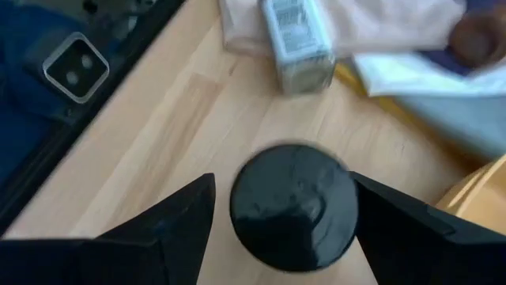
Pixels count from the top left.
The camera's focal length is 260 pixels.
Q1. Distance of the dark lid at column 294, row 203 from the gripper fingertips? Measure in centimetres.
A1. Approximately 2.5cm

